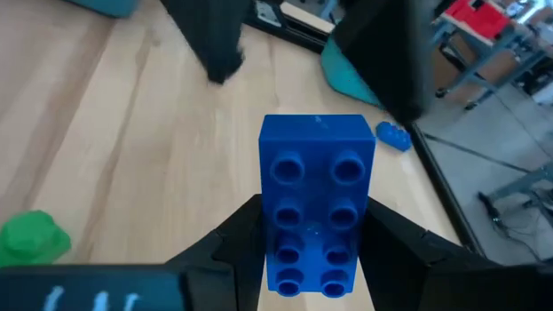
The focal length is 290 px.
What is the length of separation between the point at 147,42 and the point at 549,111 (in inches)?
236.21

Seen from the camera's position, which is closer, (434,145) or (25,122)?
(25,122)

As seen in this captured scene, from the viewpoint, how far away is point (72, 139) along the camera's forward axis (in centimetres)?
25.9

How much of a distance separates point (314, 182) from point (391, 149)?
1.508 ft

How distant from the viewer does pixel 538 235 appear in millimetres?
2352

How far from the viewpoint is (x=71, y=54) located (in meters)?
0.315

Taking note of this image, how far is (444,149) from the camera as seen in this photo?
2614mm

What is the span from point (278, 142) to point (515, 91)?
662.0cm

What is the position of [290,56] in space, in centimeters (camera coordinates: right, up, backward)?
(2.7, 18.5, -53.6)

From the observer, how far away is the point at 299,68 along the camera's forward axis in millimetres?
523

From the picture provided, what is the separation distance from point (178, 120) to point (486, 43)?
10.902 ft

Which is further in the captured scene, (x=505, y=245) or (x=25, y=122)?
(x=505, y=245)

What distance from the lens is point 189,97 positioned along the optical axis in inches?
14.05

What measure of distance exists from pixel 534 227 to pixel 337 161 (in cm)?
325.1

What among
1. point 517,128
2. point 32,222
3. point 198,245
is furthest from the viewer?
point 517,128

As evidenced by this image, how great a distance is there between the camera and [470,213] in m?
2.155

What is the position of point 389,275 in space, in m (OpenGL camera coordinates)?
(0.029, -0.031, -0.073)

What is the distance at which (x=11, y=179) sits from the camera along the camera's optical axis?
220mm

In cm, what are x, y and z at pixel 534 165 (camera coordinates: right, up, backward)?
(318.8, -12.6, -346.8)

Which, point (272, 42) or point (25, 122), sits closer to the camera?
point (25, 122)

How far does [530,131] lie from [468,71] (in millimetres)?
2114

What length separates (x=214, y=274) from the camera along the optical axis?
49mm

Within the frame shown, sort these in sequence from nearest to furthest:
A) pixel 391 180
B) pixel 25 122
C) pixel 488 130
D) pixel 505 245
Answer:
pixel 25 122
pixel 391 180
pixel 505 245
pixel 488 130
